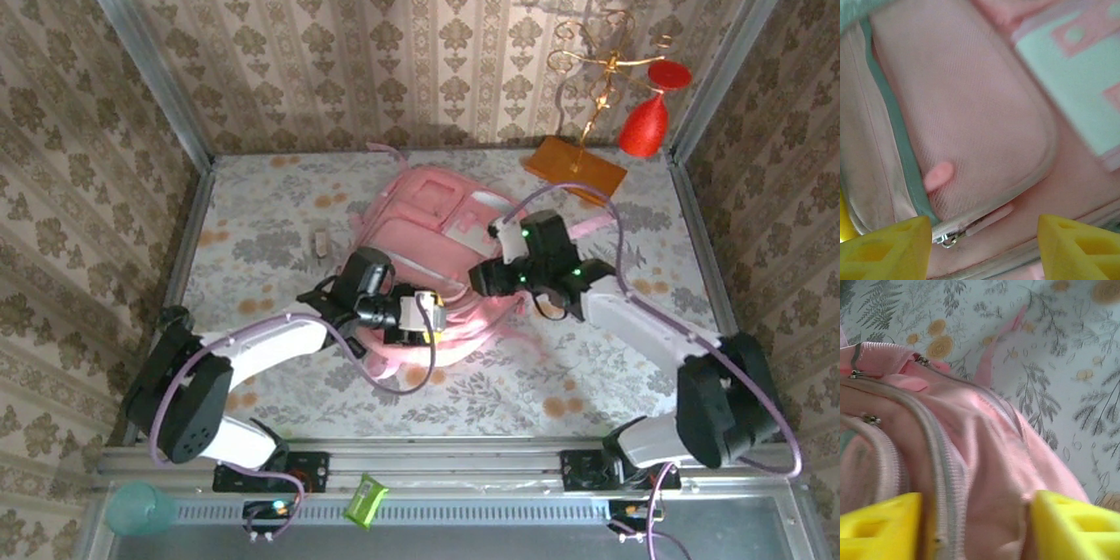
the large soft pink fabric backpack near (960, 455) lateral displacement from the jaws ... 0.7 centimetres to the left.
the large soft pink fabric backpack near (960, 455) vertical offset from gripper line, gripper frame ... 1.4 centimetres up.
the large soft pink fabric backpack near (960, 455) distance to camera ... 10.0 centimetres.
